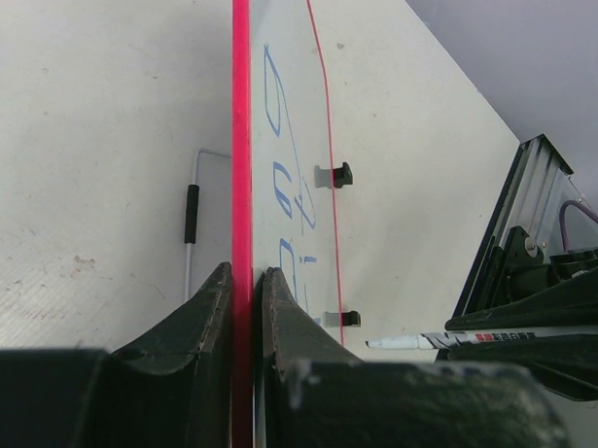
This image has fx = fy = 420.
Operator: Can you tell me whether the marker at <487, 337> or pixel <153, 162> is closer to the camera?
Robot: Checking the marker at <487, 337> against pixel <153, 162>, the one with less depth is the marker at <487, 337>.
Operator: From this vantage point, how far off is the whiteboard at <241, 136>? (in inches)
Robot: The camera is separated from the whiteboard at <241, 136> by 5.4 inches.
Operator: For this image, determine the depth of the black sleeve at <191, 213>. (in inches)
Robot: Looking through the camera, the black sleeve at <191, 213> is about 14.5 inches away.
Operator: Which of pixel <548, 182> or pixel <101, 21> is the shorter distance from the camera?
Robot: In this photo, of pixel <548, 182> and pixel <101, 21>, the one closer to the camera is pixel <101, 21>.
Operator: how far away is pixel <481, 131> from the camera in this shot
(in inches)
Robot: Seen from the camera, pixel <481, 131> lies at a depth of 25.9 inches.
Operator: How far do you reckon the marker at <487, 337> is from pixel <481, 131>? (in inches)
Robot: The Euclidean distance from the marker at <487, 337> to pixel <481, 131> measures 19.3 inches.
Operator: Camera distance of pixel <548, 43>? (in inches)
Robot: Seen from the camera, pixel <548, 43> lies at a depth of 25.3 inches.
